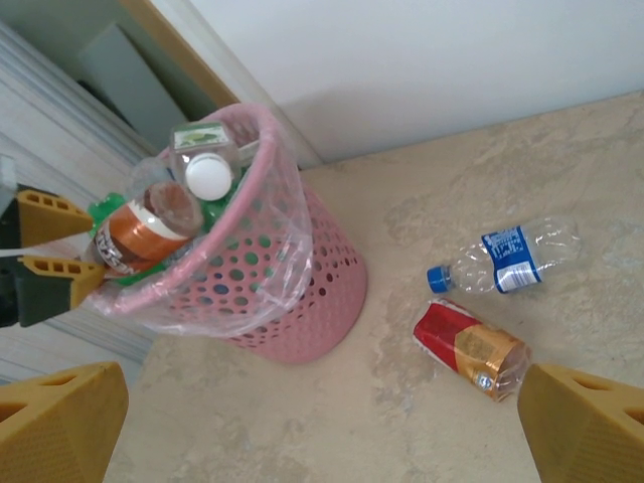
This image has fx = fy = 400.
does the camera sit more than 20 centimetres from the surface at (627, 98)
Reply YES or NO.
YES
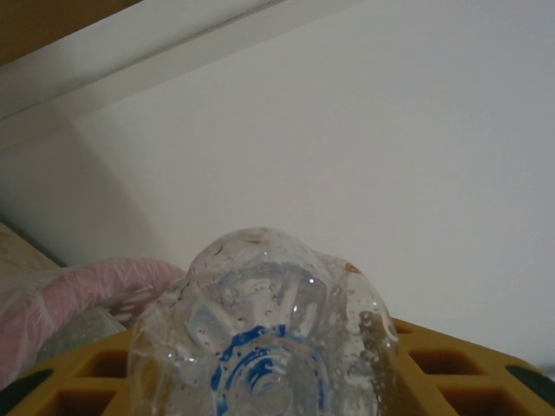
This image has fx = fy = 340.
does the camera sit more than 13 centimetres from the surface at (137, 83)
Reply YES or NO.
YES
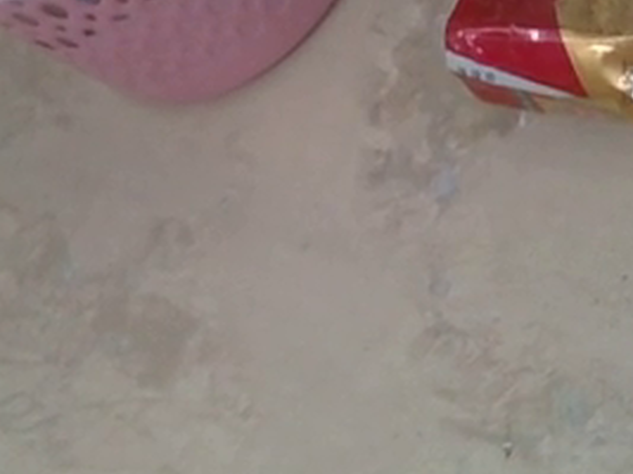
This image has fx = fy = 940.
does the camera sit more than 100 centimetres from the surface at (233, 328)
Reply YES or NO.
NO
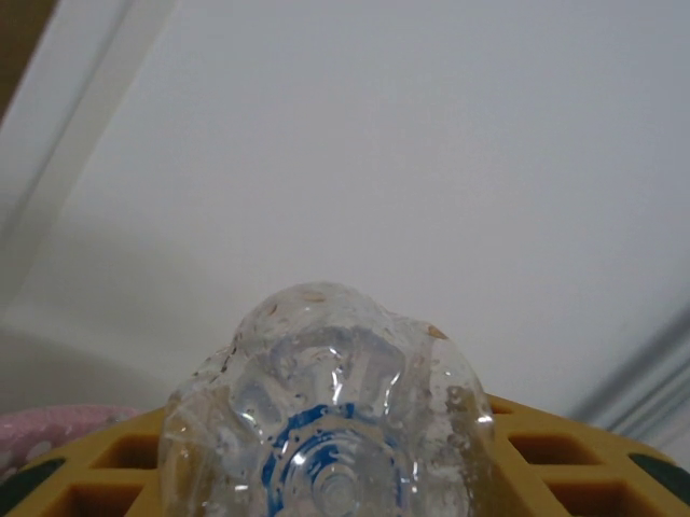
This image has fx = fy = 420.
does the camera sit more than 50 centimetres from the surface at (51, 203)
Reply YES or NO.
NO
